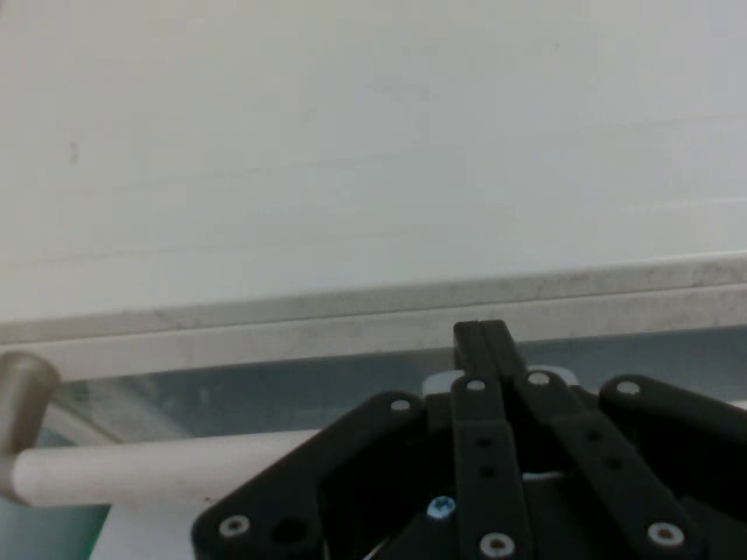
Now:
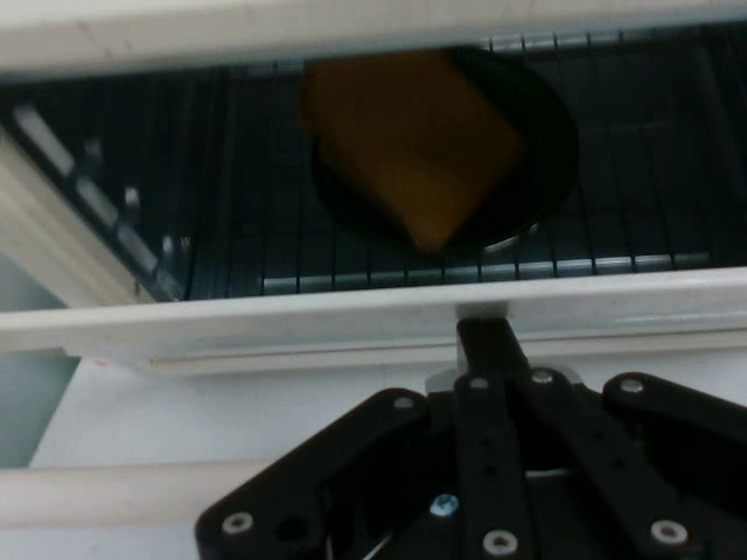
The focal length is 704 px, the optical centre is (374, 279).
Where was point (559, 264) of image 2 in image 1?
hidden
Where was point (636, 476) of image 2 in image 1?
on the gripper
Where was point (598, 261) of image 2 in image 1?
hidden
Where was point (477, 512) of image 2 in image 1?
on the gripper
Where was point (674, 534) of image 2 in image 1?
on the gripper
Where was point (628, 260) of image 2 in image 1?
hidden
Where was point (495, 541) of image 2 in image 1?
on the gripper
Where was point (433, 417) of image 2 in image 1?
on the gripper
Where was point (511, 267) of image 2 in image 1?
hidden
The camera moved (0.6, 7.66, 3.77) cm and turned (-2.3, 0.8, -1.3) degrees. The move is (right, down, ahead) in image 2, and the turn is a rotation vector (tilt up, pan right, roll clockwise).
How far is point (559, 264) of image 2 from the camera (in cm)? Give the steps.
Same point in image 1: hidden, so can't triangulate
Depth ≈ 43.8 cm
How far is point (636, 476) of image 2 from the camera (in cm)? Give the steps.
Same point in image 1: it moves with the camera, so can't triangulate
Depth ≈ 10.7 cm
